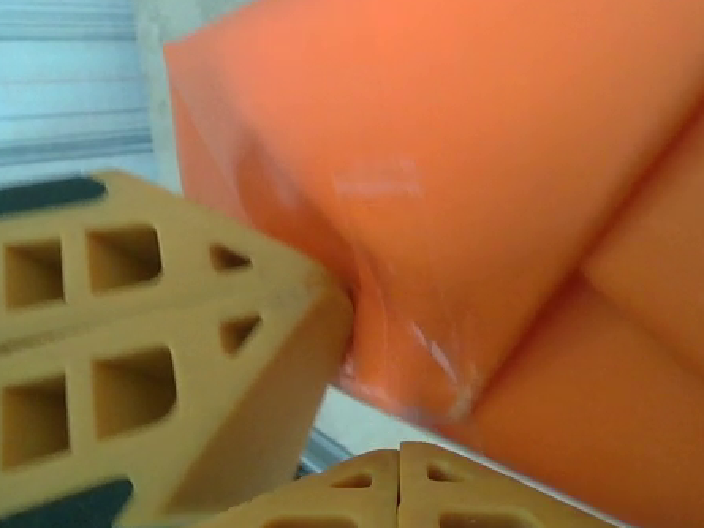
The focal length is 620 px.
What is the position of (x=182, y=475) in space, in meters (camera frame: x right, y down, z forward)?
(-0.020, 0.025, 0.075)

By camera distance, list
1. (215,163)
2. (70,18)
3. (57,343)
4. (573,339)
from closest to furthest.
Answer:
(573,339)
(57,343)
(215,163)
(70,18)

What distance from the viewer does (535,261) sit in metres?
0.059

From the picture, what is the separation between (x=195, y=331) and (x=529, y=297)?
4.4 centimetres

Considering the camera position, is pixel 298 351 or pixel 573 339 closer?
pixel 573 339

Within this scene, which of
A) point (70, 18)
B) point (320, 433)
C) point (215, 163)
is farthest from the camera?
point (70, 18)

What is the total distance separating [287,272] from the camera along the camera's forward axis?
8.9cm

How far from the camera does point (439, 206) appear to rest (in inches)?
2.65

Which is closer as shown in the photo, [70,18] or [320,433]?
[320,433]

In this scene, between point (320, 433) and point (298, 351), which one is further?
point (320, 433)

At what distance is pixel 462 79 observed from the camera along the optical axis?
6.0 centimetres

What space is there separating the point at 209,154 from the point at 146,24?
54.2 centimetres

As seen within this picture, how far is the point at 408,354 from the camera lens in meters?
0.083

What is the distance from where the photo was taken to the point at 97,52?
64.0 cm

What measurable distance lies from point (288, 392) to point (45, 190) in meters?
0.047

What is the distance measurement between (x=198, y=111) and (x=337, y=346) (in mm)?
56

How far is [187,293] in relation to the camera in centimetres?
8.6

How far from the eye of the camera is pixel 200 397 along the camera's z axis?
79mm

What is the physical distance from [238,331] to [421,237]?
3.0 cm

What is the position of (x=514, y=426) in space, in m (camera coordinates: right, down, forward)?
(0.019, 0.019, 0.071)

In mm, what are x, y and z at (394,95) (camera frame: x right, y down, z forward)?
(5, -19, 69)

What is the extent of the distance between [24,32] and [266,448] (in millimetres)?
644

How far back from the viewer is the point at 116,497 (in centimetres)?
7.4
